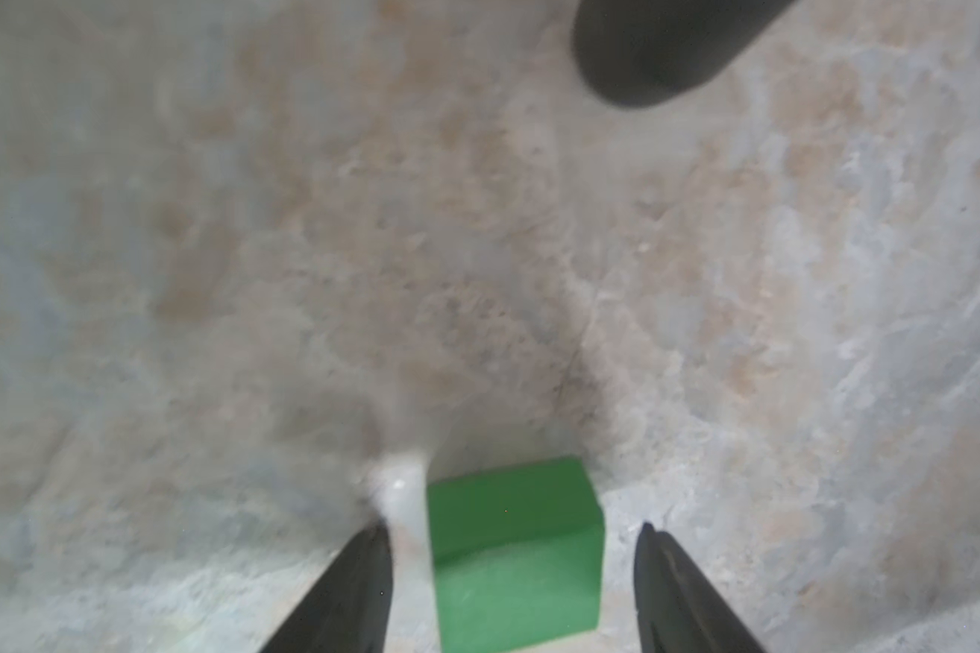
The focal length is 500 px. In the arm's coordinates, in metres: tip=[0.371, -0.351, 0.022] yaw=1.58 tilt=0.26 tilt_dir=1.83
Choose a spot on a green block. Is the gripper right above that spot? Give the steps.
Green block: at (517, 521)
Spot straight below the gripper: (516, 547)
Gap right in the image ≈ -0.001 m
Gap up in the image ≈ 0.014 m
Image right, in the arm's axes = (cos(yaw), sin(yaw)) = (cos(1.58), sin(1.58)) = (-0.009, 1.000)
Image up, in the arm's axes = (-sin(yaw), cos(yaw)) = (-1.000, -0.009)
Move = gap right × image right + gap up × image up = -0.001 × (-0.009, 1.000) + 0.014 × (-1.000, -0.009) = (-0.014, -0.001) m
New position = tip + move = (0.371, -0.351) + (-0.014, -0.001) = (0.357, -0.352) m
Distance to move = √((-0.014)² + (-0.001)²) = 0.014 m
Lined up (within 0.02 m)? 0.014 < 0.02, so yes
